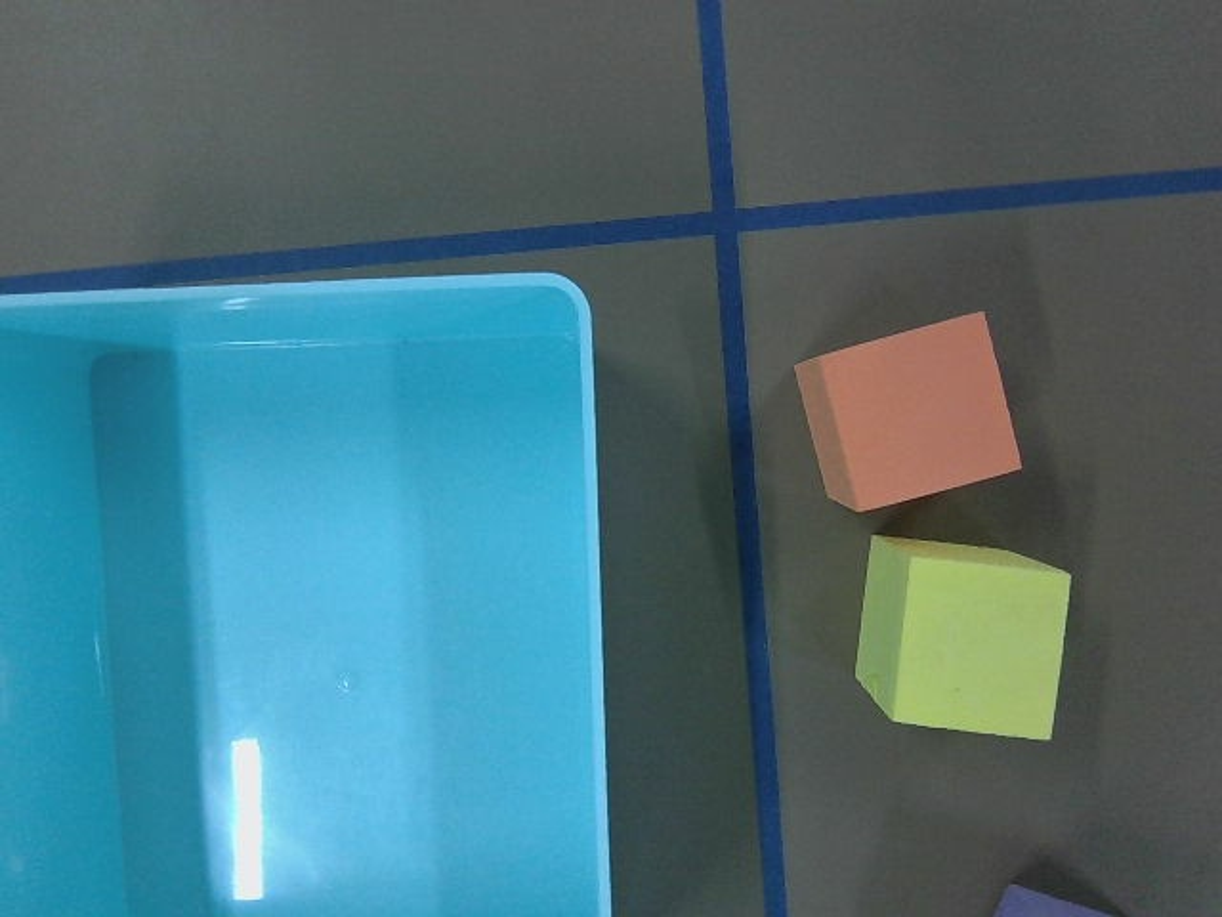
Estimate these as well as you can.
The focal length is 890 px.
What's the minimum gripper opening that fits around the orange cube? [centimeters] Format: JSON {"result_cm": 7.5}
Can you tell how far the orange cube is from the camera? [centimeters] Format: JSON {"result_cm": 33.2}
